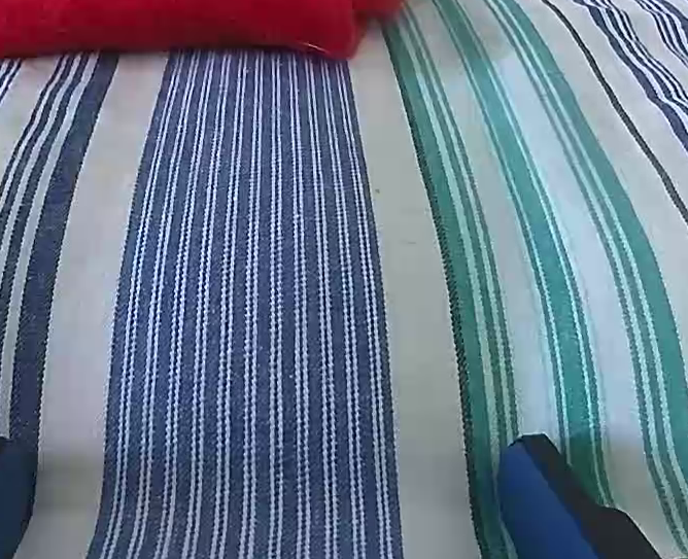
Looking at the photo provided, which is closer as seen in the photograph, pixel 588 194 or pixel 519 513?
pixel 519 513

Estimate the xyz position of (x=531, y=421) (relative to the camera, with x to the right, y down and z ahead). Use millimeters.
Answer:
(32, 23, 101)

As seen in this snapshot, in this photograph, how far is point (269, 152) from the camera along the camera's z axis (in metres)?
0.142

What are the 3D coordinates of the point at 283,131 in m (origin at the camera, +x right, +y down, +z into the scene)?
(-0.014, -0.035, 0.148)

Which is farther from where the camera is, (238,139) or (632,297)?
(238,139)

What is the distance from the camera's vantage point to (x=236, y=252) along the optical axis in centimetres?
12.2

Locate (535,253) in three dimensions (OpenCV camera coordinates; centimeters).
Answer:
(3.8, -0.5, 12.4)

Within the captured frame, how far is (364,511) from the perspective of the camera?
91 mm

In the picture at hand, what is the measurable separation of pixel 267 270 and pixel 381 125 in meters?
0.053

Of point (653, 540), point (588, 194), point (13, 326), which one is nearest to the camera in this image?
point (653, 540)

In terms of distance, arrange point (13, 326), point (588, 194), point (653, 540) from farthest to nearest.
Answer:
1. point (588, 194)
2. point (13, 326)
3. point (653, 540)

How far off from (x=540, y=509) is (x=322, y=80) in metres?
0.122

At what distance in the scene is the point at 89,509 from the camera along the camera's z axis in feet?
0.286

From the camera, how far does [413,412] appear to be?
0.102 metres

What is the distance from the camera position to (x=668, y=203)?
134mm

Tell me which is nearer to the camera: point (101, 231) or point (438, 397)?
point (438, 397)

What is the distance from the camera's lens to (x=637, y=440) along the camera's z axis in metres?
0.097

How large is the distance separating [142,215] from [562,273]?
8.7 centimetres

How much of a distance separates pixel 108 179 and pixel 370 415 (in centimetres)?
8.0

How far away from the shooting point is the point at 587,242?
125 millimetres

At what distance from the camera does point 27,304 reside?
110mm

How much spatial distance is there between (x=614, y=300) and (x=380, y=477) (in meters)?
0.057

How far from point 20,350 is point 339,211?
69mm
